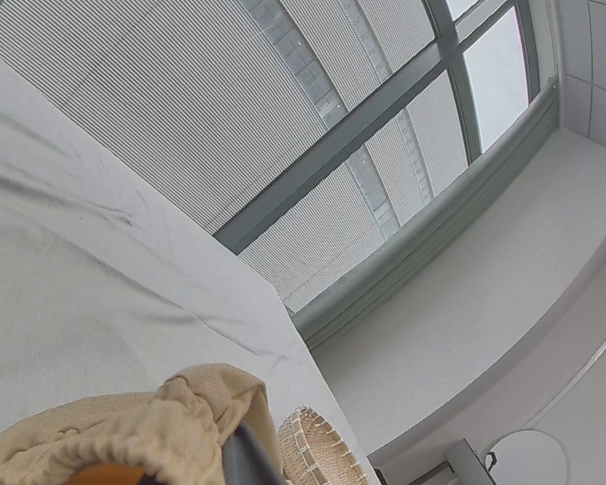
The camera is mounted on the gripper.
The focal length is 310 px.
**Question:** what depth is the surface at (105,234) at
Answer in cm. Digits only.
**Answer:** 50.1

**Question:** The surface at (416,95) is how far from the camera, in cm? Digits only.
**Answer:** 150.9

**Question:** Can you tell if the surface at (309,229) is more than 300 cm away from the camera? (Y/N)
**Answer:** N

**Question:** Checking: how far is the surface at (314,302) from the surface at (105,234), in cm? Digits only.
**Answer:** 151.7

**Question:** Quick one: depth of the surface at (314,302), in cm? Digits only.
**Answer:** 190.3

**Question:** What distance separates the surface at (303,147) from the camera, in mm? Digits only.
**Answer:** 1507

